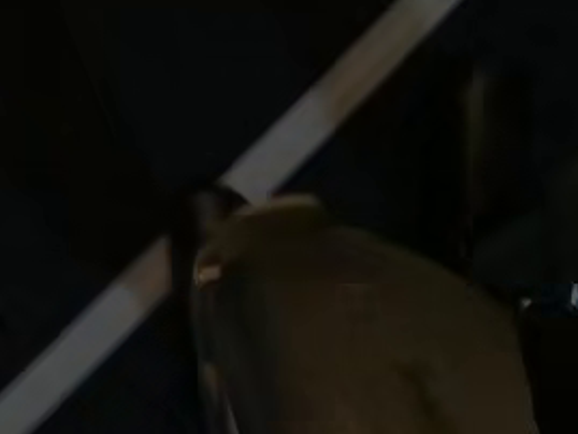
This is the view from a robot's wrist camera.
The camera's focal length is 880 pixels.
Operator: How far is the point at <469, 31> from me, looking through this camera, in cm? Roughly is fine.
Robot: ~67cm.
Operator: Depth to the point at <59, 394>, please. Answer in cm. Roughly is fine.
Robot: ~59cm.
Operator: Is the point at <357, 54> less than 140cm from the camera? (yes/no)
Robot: Yes.
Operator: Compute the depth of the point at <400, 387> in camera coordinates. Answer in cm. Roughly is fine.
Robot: ~15cm.
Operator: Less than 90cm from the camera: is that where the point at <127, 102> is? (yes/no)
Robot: Yes.
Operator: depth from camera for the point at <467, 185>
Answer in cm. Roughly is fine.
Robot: ~64cm.
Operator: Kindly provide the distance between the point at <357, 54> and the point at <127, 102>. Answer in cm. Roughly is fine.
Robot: ~17cm.
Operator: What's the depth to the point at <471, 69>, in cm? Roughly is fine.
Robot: ~65cm.
